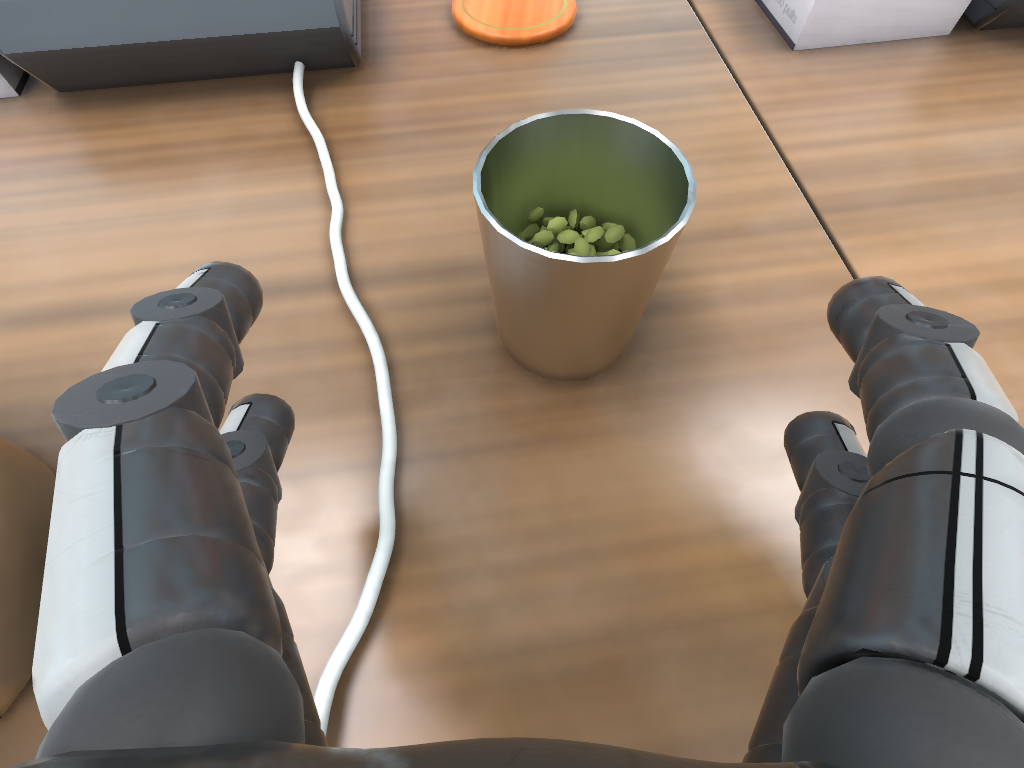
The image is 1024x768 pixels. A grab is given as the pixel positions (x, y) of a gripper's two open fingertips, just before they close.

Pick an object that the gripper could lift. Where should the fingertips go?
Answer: [[461, 277], [679, 304]]

